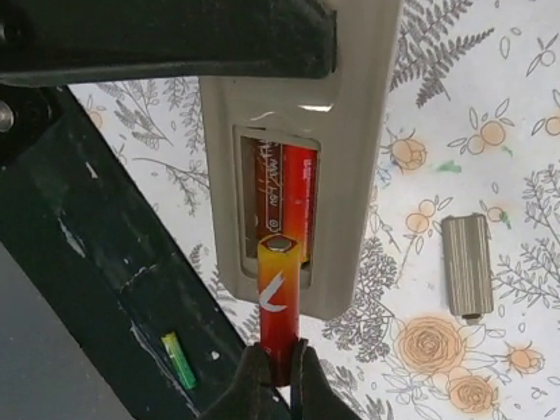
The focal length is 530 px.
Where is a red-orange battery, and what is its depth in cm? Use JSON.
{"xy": [277, 296], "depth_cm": 12.9}
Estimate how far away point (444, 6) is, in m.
0.26
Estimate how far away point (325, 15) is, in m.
0.10
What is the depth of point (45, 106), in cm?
33.6
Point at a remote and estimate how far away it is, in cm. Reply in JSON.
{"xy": [304, 108], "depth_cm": 12.7}
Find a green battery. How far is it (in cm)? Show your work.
Pixel: (176, 361)
Endpoints: (167, 334), (192, 389)
Span in pixels = sqrt((192 - 167)^2 + (389 - 334)^2) = 60 px
Physical span ≈ 4.5 cm
Distance = focal length * physical span / span in pixels = 530 * 4.5 / 60 = 39.8 cm
